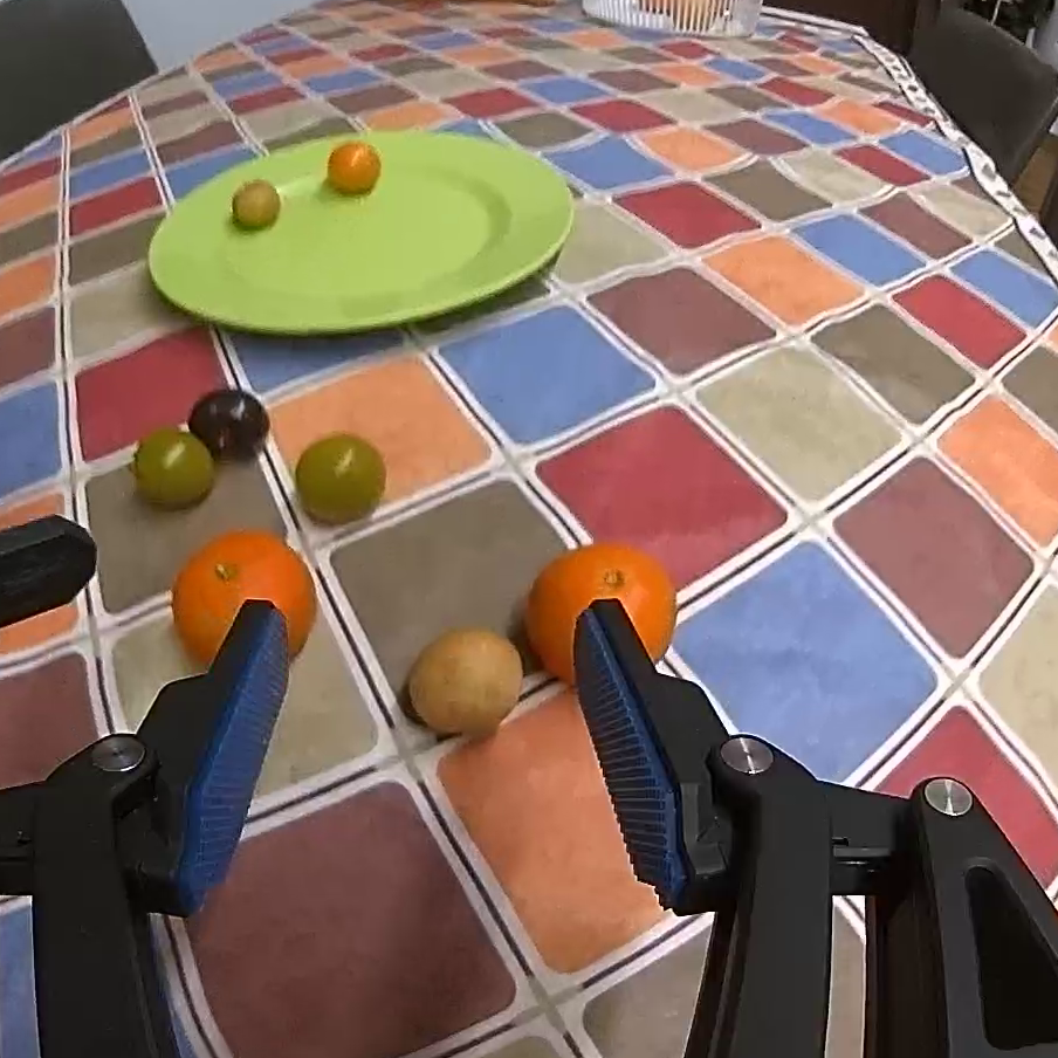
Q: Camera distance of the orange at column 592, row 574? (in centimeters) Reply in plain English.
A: Maybe 17.7 centimeters.
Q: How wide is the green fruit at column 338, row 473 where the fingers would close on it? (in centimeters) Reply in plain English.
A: I'd estimate 2.8 centimeters.
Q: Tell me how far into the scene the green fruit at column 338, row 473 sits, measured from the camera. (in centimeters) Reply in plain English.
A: About 22.4 centimeters from the camera.
